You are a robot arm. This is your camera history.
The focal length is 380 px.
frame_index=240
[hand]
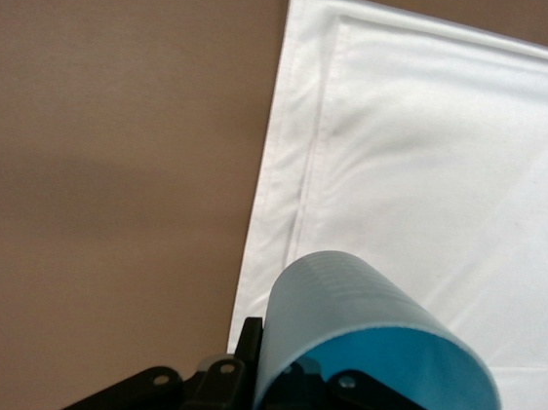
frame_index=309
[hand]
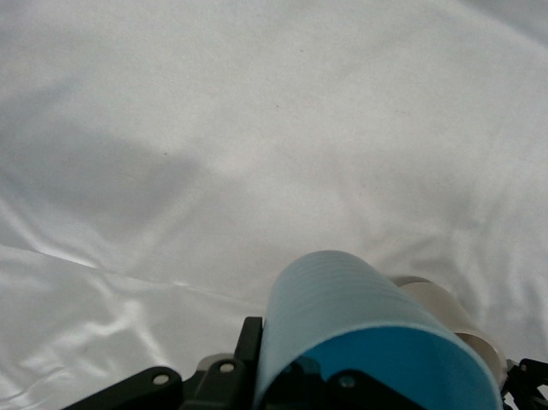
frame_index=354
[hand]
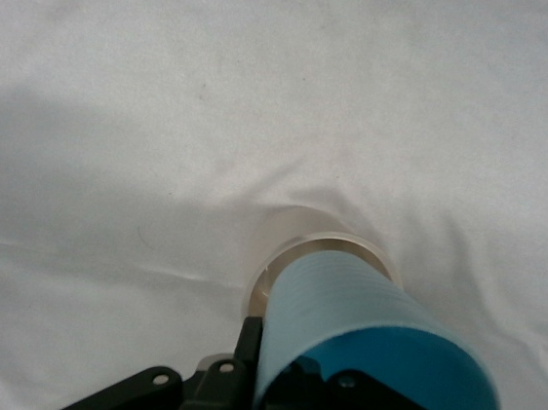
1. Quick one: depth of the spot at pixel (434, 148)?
28.5 centimeters
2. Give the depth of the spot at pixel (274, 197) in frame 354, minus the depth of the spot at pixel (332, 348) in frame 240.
8.7 centimeters
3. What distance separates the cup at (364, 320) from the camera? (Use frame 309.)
10.8 centimeters
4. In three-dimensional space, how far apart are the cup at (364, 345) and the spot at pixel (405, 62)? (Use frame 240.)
25.6 centimeters
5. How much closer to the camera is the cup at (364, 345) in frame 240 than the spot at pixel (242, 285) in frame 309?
16.9 centimeters
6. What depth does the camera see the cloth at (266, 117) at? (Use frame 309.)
31.7 centimeters
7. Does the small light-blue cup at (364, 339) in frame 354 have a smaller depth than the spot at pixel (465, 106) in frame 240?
yep
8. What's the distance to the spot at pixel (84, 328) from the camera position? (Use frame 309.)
36.5 centimeters
